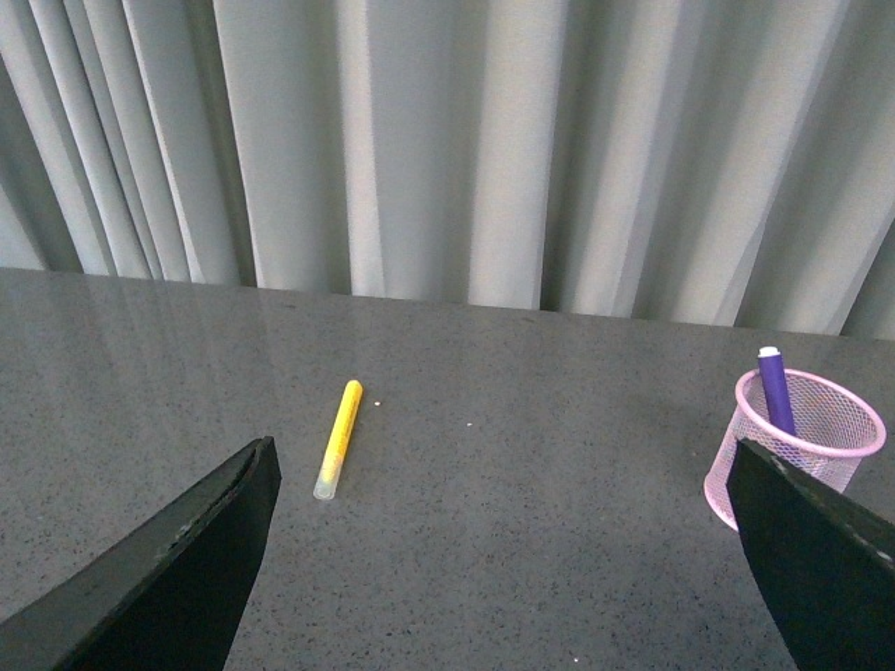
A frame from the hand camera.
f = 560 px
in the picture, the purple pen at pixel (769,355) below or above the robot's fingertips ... Above.
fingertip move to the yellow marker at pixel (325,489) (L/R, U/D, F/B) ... Left: 99 mm; down: 231 mm; forward: 226 mm.
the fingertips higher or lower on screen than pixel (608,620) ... Higher.
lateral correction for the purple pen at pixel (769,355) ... Right.
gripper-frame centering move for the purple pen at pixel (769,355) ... Right: 219 mm; down: 133 mm.
